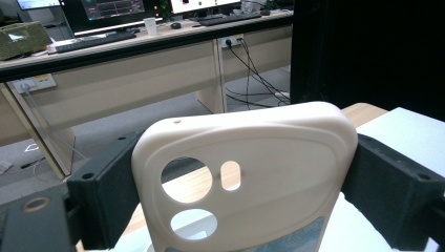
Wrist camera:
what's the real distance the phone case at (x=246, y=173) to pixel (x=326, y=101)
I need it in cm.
157.5 cm.
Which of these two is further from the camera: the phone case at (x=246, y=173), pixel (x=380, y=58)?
Pixel (x=380, y=58).
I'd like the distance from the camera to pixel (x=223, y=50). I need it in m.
1.622 m.
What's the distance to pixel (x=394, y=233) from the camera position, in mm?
69 mm.
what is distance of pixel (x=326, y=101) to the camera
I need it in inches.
58.8 in.
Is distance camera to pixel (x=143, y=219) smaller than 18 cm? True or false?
False.
